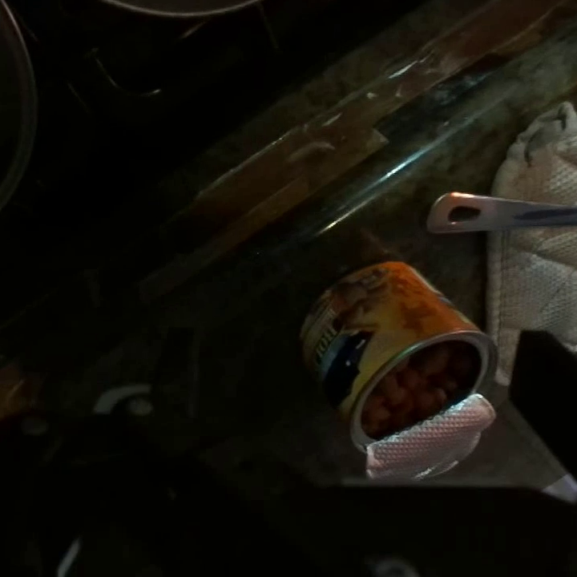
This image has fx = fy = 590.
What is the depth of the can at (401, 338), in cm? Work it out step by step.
Actual size ≈ 7.6 cm
Edges: (322, 388), (453, 306)
Size in pixels = √((453 - 322)² + (388 - 306)²) = 155 px
Depth = focal length × actual size / size in pixels = 590 × 7.6 / 155 = 28.9 cm
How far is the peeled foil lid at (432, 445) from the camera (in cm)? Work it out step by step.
Actual size ≈ 7.8 cm
Edges: (369, 476), (495, 415)
Size in pixels = √((495 - 369)² + (476 - 415)²) = 140 px
Depth = focal length × actual size / size in pixels = 590 × 7.8 / 140 = 32.9 cm
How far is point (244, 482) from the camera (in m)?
0.087
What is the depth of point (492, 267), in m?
0.344
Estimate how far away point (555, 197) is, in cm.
32.2
